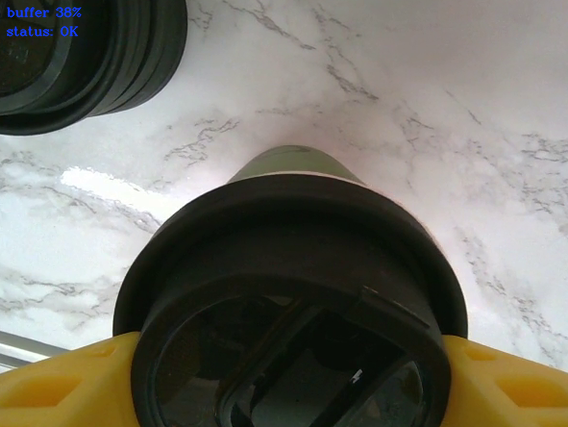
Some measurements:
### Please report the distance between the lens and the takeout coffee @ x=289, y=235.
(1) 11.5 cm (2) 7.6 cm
2

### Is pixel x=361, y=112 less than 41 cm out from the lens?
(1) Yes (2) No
1

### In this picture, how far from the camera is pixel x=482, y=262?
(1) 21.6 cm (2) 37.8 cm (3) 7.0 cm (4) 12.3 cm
1

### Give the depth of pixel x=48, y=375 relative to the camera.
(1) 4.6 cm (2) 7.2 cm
2

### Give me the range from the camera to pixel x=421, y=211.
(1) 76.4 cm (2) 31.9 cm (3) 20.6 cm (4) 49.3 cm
3

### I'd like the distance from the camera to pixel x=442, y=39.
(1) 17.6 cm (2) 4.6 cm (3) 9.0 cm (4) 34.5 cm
1

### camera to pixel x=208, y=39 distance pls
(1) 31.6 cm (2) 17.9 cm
2

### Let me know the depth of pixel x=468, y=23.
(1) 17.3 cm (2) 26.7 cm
1

